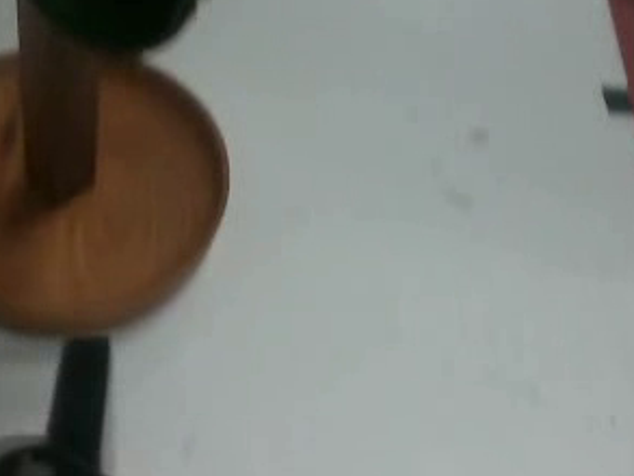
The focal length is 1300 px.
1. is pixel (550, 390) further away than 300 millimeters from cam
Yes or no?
yes
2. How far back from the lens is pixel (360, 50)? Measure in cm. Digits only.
65.0
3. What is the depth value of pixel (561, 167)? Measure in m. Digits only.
0.623
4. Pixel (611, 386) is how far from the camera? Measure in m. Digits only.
0.555
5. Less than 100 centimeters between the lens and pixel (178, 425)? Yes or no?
yes
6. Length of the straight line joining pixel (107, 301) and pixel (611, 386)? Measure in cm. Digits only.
20.7
